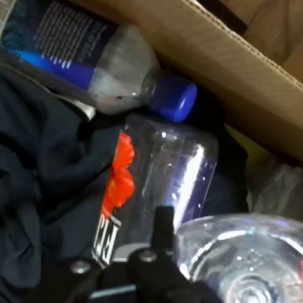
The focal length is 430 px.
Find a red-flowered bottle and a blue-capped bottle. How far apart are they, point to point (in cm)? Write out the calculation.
Red-flowered bottle: pixel (168, 166), depth ≈ 29.5 cm
Blue-capped bottle: pixel (56, 49), depth ≈ 28.7 cm
Offset across the image ≈ 10.8 cm
Depth offset = 29.5 - 28.7 = 0.8 cm
Straight-line distance = √(offset across the image² + depth offset²) = √(10.8² + 0.8²) = 10.8 cm
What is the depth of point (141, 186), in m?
0.298
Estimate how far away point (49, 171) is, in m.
0.326
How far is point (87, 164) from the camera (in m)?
0.330
